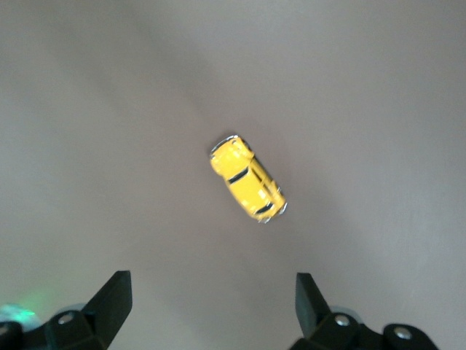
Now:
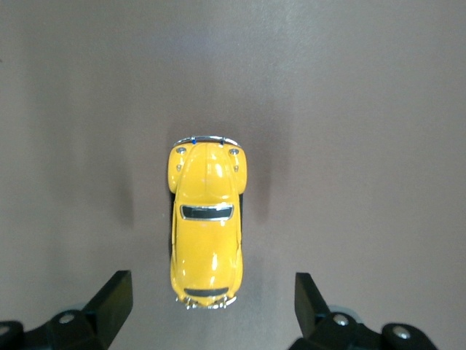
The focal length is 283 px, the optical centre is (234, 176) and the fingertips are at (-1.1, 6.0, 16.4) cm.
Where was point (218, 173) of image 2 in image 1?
[235, 156]
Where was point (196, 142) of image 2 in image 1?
[218, 148]
